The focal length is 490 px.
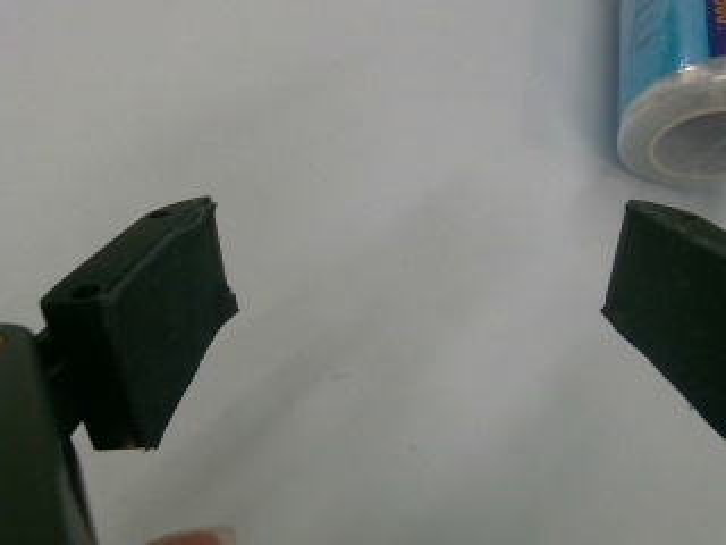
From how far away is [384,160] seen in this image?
17.9 centimetres

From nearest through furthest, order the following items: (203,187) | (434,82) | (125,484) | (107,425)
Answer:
1. (107,425)
2. (125,484)
3. (203,187)
4. (434,82)

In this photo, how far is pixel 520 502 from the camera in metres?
0.14

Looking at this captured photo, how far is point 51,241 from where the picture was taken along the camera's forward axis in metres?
0.15

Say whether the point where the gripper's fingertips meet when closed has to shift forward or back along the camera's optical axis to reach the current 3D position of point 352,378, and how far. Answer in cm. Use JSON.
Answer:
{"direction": "forward", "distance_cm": 4.4}

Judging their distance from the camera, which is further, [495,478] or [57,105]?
[57,105]

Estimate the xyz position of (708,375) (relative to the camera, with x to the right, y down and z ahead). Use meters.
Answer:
(0.056, 0.017, 0.076)

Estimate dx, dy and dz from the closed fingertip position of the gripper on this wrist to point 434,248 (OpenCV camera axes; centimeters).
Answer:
(1.4, -0.4, 6.2)

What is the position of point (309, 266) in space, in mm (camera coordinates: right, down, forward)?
(-17, -2, 162)

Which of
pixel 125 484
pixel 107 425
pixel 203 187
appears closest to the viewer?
pixel 107 425

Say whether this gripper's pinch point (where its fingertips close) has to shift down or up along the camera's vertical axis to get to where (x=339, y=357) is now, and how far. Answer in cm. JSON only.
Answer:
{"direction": "down", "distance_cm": 3.1}

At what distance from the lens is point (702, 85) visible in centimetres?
14.9

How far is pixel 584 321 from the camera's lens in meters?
0.17

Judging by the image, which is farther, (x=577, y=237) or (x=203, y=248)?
(x=577, y=237)

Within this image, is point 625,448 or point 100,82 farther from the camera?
point 100,82

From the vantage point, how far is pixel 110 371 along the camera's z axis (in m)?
0.07

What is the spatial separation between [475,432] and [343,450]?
40mm

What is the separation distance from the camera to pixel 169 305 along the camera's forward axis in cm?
8.2

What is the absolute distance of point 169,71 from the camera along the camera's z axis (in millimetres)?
181

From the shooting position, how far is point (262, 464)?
5.50 inches

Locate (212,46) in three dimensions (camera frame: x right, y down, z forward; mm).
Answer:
(-56, -85, 187)

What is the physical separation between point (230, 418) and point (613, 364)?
124 mm

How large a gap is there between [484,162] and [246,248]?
0.09 m

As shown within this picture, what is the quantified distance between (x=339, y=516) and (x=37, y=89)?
17.0cm

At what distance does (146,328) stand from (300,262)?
88 millimetres

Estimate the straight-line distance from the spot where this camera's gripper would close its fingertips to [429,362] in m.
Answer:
0.06

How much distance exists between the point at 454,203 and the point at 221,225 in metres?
0.08
